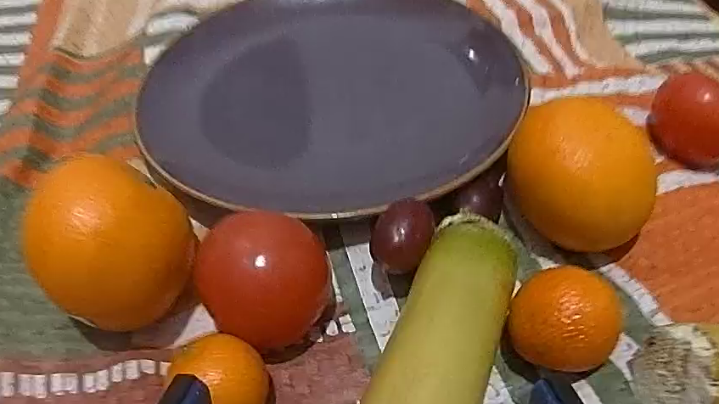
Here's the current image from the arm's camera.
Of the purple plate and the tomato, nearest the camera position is the tomato.
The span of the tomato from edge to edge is 1.8 in.
